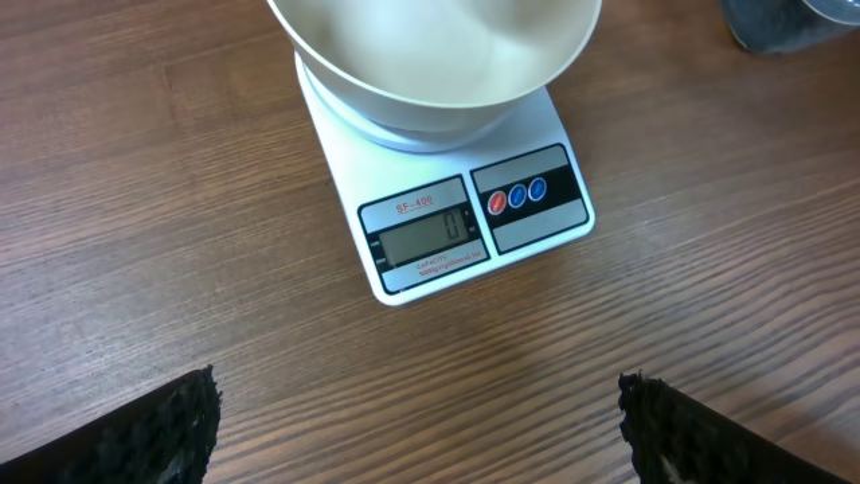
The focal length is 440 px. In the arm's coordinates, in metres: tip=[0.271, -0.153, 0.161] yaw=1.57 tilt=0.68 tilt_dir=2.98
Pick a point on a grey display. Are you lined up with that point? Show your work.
Grey display: pixel (427, 241)
Spot straight below the gripper: (390, 360)
Error right in the picture ≈ 0.020 m
Error up in the picture ≈ 0.070 m
Picture right, in the arm's axes = (cos(yaw), sin(yaw)) = (cos(1.57), sin(1.57)) = (0.001, 1.000)
Picture up, in the arm's axes = (-sin(yaw), cos(yaw)) = (-1.000, 0.001)
Move = error right × picture right + error up × picture up = 0.020 × (0.001, 1.000) + 0.070 × (-1.000, 0.001) = (-0.070, 0.020) m
Target = tip + move = (0.271, -0.153) + (-0.070, 0.020) = (0.201, -0.133) m
Length of the move = √((-0.070)² + 0.020²) = 0.073 m
Lined up (within 0.02 m)? 0.073 ≥ 0.02, so no
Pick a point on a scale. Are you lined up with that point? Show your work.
Scale: pixel (457, 221)
Spot straight below the gripper: (390, 360)
Error right in the picture ≈ 0.037 m
Error up in the picture ≈ 0.083 m
Picture right, in the arm's axes = (cos(yaw), sin(yaw)) = (cos(1.57), sin(1.57)) = (0.001, 1.000)
Picture up, in the arm's axes = (-sin(yaw), cos(yaw)) = (-1.000, 0.001)
Move = error right × picture right + error up × picture up = 0.037 × (0.001, 1.000) + 0.083 × (-1.000, 0.001) = (-0.083, 0.037) m
Target = tip + move = (0.271, -0.153) + (-0.083, 0.037) = (0.188, -0.116) m
Length of the move = √((-0.083)² + 0.037²) = 0.091 m
Lined up (within 0.02 m)? 0.091 ≥ 0.02, so no
